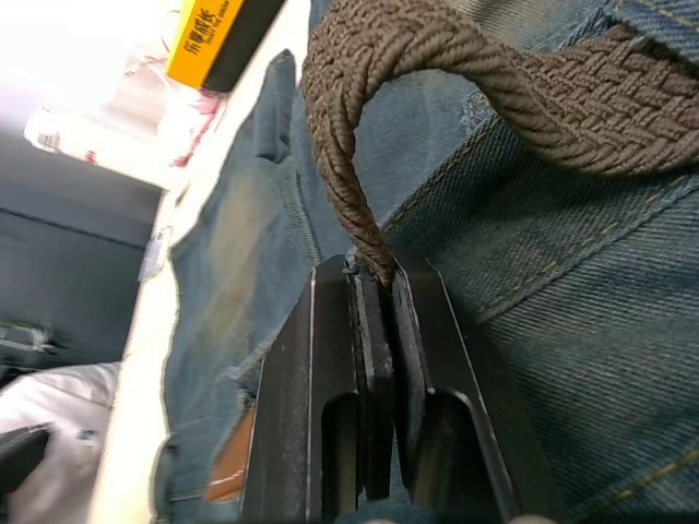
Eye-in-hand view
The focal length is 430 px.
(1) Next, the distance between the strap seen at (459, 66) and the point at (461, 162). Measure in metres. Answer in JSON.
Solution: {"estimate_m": 0.033}
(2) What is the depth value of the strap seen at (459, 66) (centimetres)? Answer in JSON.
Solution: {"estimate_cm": 6.5}
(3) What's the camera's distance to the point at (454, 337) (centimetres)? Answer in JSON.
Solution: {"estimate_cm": 6.4}
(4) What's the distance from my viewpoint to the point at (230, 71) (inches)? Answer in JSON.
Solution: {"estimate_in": 20.5}
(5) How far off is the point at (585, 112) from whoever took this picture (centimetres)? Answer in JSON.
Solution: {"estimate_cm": 7.4}
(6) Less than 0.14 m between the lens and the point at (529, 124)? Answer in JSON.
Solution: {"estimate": true}
